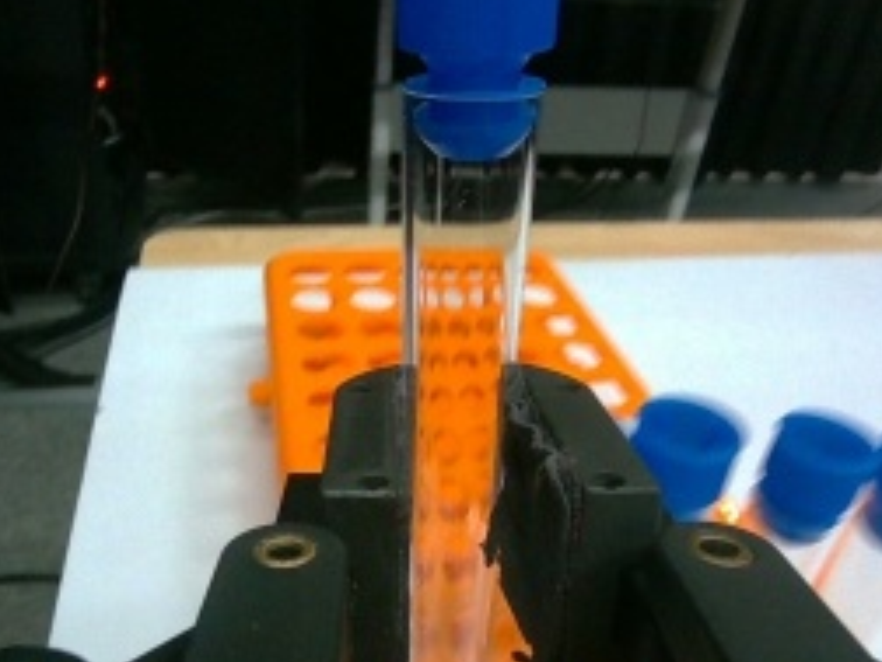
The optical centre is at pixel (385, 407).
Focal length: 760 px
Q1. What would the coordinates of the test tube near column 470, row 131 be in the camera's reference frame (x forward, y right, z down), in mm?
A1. (66, 7, -24)

